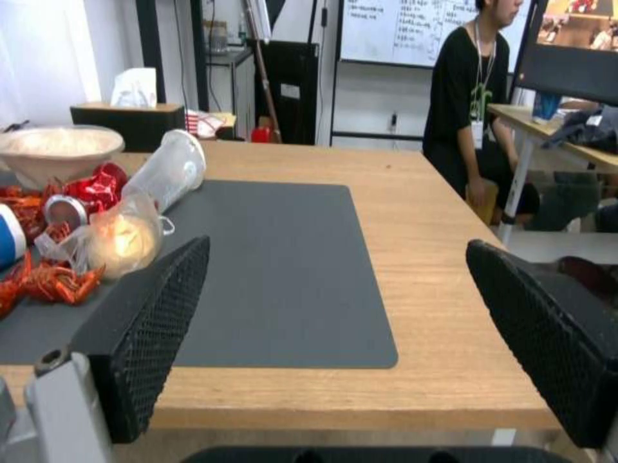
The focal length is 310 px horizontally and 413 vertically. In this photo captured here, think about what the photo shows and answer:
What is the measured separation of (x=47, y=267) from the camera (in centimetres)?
36.2

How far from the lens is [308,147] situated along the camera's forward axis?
0.84 metres

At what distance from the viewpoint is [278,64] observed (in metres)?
2.61

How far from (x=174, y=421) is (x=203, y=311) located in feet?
0.33

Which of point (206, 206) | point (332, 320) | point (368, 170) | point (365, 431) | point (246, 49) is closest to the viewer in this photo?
point (365, 431)

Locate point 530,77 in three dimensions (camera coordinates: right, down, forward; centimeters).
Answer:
(80.3, -43.1, 113.8)

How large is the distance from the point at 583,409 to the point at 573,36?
140.6 centimetres

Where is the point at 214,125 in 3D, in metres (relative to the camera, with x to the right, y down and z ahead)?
(-0.405, -0.331, 1.277)

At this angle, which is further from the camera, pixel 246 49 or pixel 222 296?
pixel 246 49

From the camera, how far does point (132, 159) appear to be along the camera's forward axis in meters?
0.70

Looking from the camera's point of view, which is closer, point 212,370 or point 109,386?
point 109,386

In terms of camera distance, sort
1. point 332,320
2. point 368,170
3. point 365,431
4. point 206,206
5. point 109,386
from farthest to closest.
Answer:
point 368,170
point 206,206
point 332,320
point 365,431
point 109,386

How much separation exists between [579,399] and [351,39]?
2550 mm

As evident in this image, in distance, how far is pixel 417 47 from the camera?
7.922ft

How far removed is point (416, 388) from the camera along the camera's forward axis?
0.28 m

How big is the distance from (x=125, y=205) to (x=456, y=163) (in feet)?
5.56

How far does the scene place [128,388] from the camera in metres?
0.07

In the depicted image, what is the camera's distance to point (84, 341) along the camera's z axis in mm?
67

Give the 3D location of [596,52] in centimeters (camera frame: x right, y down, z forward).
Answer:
(95.8, -45.8, 104.4)

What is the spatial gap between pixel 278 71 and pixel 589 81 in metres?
2.10

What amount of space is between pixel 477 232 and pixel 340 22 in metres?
2.16

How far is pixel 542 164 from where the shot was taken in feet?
3.90

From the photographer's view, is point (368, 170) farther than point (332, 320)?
Yes
